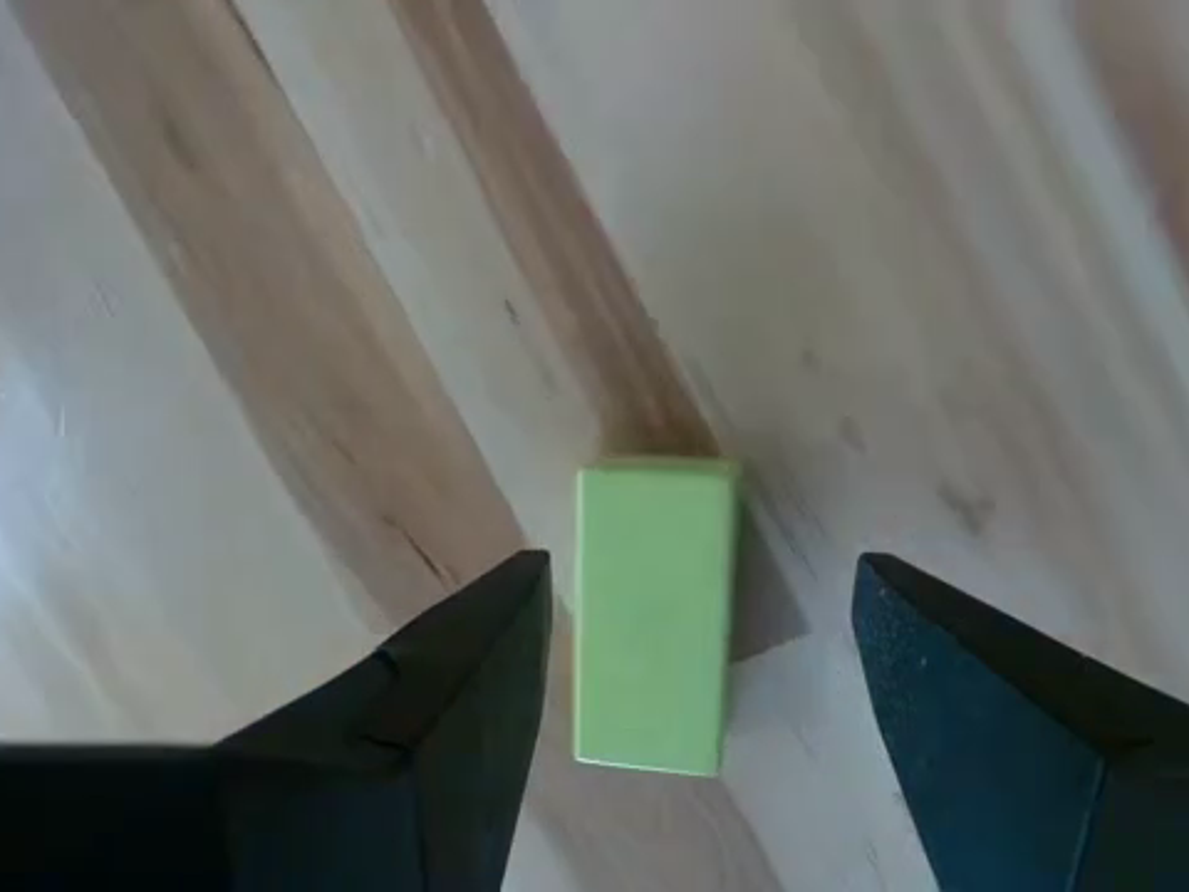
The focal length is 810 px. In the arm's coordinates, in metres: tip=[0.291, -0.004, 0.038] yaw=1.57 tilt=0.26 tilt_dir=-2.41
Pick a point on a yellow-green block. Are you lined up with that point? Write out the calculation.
Yellow-green block: at (657, 615)
Spot straight below the gripper: (736, 526)
Offset right in the image ≈ -0.014 m
Offset up in the image ≈ -0.019 m
Image right, in the arm's axes = (cos(yaw), sin(yaw)) = (cos(1.57), sin(1.57)) = (0.001, 1.000)
Image up, in the arm's axes = (-sin(yaw), cos(yaw)) = (-1.000, 0.001)
Move = offset right × image right + offset up × image up = -0.014 × (0.001, 1.000) + (-0.019) × (-1.000, 0.001) = (0.019, -0.014) m
New position = tip + move = (0.291, -0.004) + (0.019, -0.014) = (0.310, -0.018) m
Distance to move = √(0.019² + (-0.014)²) = 0.024 m
Lined up (within 0.02 m)? 0.024 ≥ 0.02, so no
